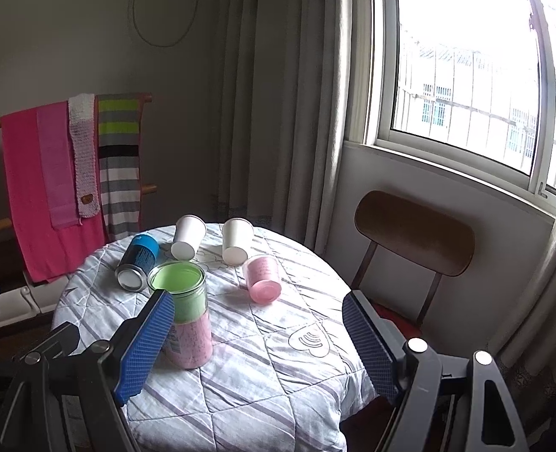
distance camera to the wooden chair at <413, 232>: 75.2 cm
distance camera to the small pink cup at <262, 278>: 40.4 cm
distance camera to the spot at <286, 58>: 89.5 cm
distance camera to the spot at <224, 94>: 121.4 cm
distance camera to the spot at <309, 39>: 78.8 cm
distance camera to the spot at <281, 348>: 33.4 cm
